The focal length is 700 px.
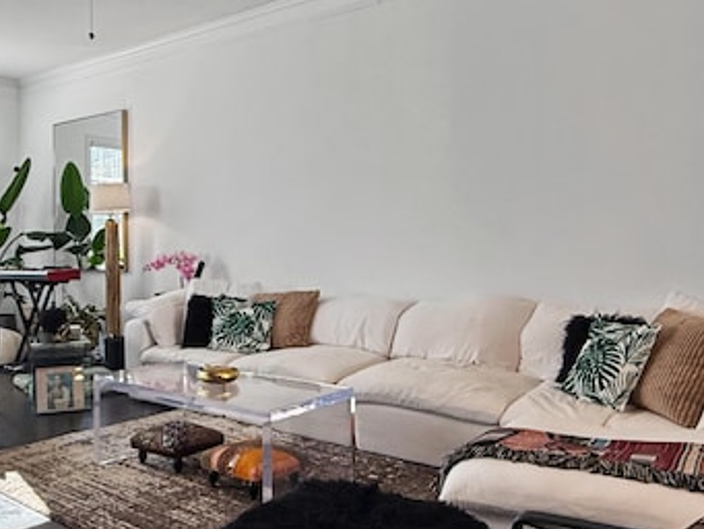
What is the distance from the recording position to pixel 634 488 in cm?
225

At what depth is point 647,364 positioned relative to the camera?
324 centimetres

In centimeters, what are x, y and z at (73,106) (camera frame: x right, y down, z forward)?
(-278, -158, 665)

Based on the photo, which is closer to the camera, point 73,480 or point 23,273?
point 73,480

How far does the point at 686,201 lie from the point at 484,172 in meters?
1.07

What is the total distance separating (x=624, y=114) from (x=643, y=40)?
1.26ft

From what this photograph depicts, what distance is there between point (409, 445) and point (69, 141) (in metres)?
4.79

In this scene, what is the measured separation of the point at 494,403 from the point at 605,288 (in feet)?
3.42

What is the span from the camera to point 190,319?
16.0ft

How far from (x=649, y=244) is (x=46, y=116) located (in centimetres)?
579

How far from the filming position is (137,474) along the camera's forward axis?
3370 mm

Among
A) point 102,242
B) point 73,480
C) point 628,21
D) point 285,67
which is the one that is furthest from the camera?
point 102,242

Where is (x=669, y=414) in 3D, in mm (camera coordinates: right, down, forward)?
(1234, 584, 3036)

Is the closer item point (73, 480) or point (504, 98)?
point (73, 480)

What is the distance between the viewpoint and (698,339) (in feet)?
10.3

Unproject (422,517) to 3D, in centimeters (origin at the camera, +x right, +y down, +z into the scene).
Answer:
(17, 64, 188)

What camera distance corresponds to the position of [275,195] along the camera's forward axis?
5.26 meters

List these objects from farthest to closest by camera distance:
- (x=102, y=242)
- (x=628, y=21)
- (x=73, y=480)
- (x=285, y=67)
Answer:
(x=102, y=242) > (x=285, y=67) > (x=628, y=21) > (x=73, y=480)

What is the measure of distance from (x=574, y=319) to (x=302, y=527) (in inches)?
91.3

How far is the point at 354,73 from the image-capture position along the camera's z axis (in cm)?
480

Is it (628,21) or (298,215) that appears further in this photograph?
(298,215)

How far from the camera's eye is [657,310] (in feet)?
12.7

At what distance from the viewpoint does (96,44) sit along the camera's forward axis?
5897 millimetres
